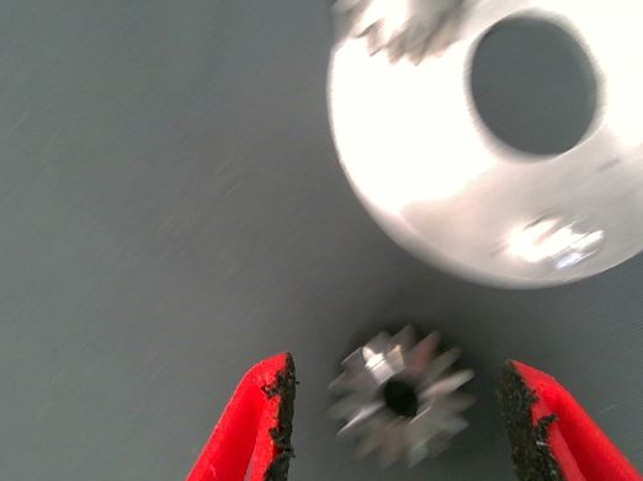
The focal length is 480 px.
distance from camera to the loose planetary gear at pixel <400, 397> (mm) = 167
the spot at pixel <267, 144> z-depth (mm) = 171
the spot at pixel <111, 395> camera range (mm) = 173
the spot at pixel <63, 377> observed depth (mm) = 173
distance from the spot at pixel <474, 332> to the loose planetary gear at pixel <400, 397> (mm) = 35
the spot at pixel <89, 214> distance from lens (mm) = 174
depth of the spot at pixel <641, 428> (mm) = 164
